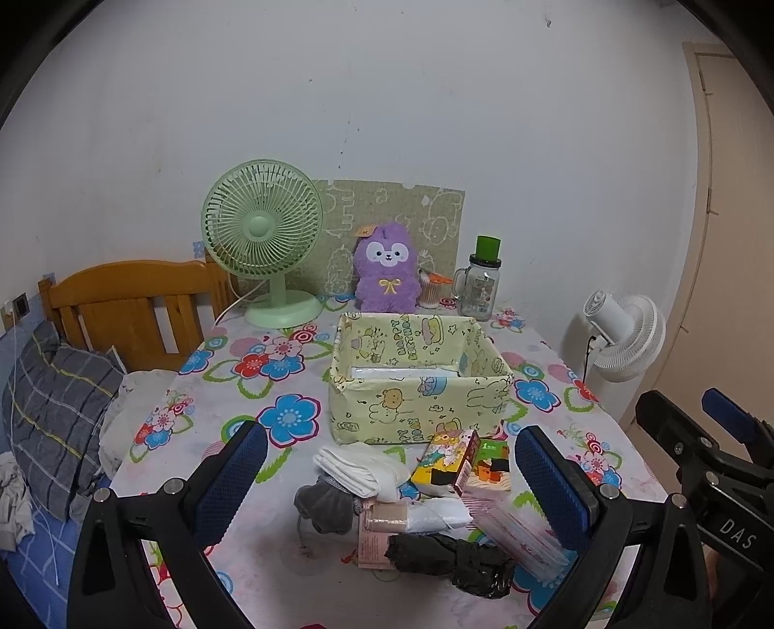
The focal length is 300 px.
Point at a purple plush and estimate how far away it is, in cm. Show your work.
Pixel: (385, 256)
Edge pixels: (356, 270), (416, 266)
Size in the image = sqrt((416 - 356)^2 + (270 - 266)^2) = 60 px
Actual size: about 13.0 cm
Depth = focal length * actual size / size in the image = 300 * 13.0 / 60 = 65.0 cm
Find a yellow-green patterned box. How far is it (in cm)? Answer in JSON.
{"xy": [407, 409], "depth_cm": 29.9}
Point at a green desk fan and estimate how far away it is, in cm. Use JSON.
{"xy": [261, 215], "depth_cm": 41.8}
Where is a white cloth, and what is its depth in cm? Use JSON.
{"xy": [369, 472], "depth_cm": 22.8}
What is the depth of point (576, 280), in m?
0.792
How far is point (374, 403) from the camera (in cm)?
29.0
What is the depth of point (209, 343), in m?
0.495
